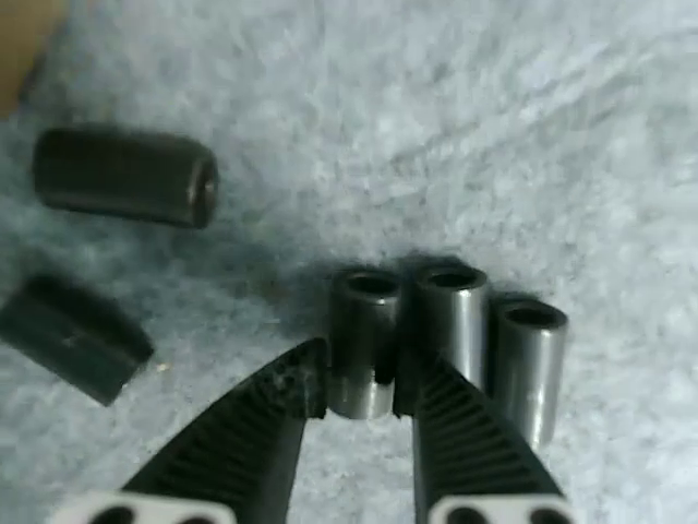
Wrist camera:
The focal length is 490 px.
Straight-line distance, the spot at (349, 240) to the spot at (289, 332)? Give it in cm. Roughly 3.1 centimetres.
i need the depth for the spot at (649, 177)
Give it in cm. 11.3 centimetres from the camera.
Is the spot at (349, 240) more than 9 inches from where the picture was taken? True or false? False.
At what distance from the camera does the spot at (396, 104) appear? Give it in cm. Roughly 11.0 centimetres from the viewpoint.
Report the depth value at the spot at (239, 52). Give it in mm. The depth is 107 millimetres.
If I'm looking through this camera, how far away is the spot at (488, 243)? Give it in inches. Close to 4.7 inches.
